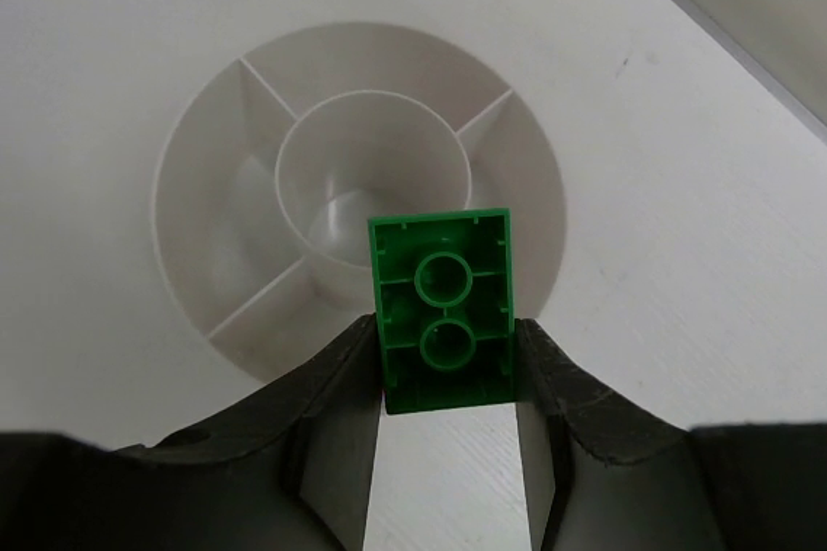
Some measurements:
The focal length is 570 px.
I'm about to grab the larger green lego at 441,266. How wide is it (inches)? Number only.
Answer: 1.2
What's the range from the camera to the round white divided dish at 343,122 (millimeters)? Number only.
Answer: 211
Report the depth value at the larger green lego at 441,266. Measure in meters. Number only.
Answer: 0.135
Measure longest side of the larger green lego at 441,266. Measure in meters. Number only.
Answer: 0.047
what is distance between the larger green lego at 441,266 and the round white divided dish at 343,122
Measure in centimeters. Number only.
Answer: 10.2
